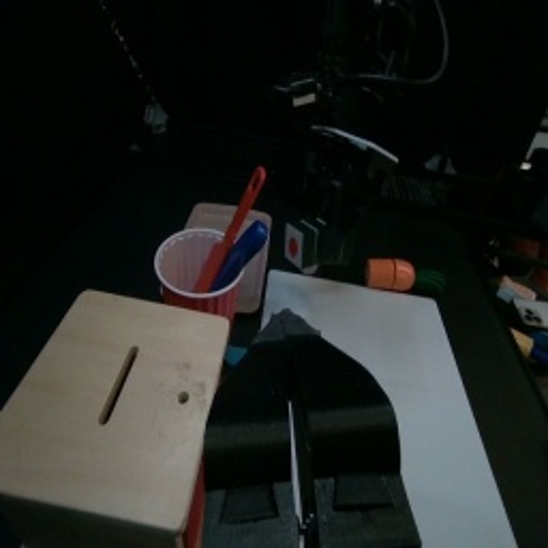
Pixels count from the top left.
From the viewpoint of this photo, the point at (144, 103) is 81.1 centimeters away.
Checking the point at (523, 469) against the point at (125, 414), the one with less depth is the point at (125, 414).
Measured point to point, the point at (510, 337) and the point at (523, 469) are 17.8 centimeters apart.
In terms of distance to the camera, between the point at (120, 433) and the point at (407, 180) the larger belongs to the point at (407, 180).
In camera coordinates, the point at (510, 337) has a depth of 48.3 centimeters.
